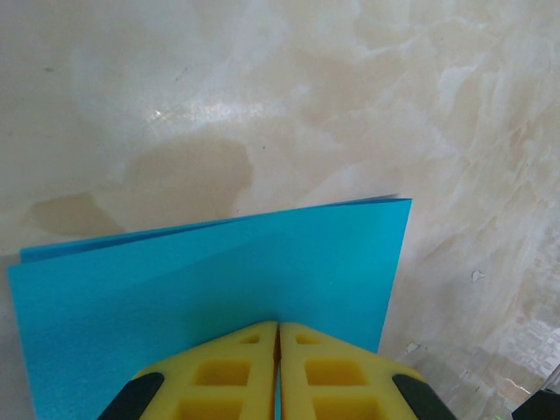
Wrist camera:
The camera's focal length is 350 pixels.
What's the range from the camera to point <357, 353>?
Depth: 73 millimeters.
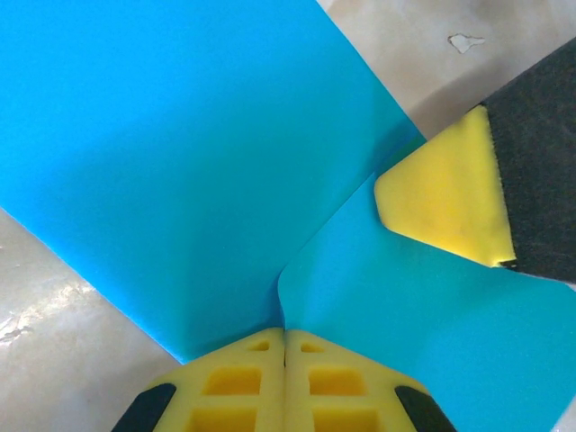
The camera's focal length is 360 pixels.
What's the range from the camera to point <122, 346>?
Depth: 83 millimeters.
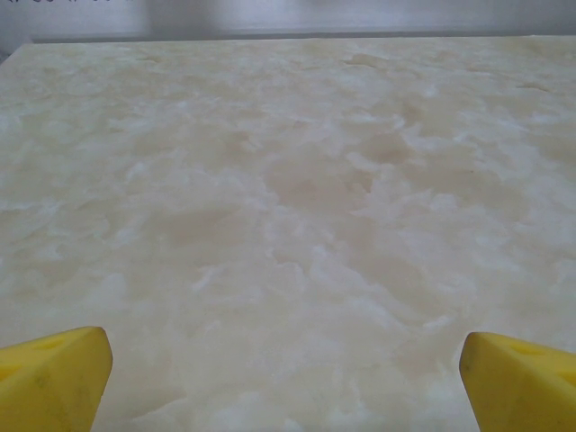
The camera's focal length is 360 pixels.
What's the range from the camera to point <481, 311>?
Depth: 174 millimeters.
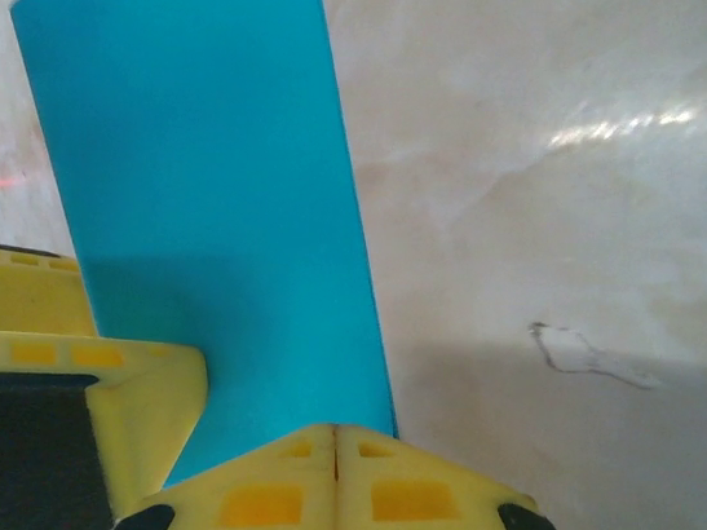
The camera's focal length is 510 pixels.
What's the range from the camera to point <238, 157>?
Depth: 107 millimeters.
